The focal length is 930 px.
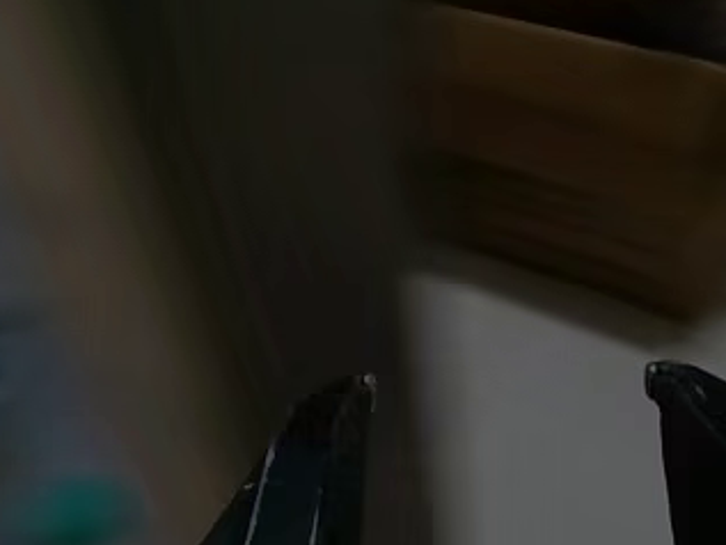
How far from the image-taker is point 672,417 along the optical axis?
9.9 centimetres

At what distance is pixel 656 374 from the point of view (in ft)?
0.351

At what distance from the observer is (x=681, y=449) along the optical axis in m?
0.095

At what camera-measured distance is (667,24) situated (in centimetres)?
90.0

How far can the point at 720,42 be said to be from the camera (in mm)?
900

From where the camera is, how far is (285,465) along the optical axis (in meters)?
0.077
